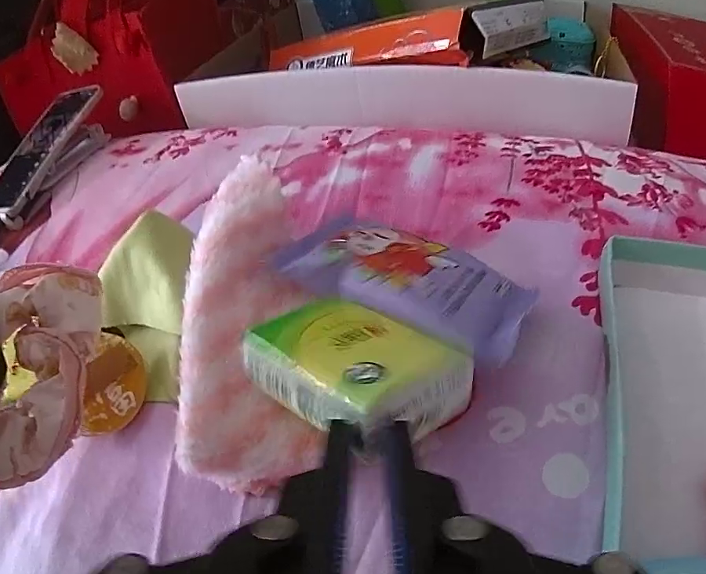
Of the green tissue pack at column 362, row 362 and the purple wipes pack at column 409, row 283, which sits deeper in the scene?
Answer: purple wipes pack
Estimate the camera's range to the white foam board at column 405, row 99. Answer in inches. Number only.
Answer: 14.3
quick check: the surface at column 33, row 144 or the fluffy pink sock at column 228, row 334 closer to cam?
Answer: fluffy pink sock at column 228, row 334
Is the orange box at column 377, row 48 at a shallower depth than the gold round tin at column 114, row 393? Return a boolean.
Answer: False
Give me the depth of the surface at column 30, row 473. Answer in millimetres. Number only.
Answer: 111
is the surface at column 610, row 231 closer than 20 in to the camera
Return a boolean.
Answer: True
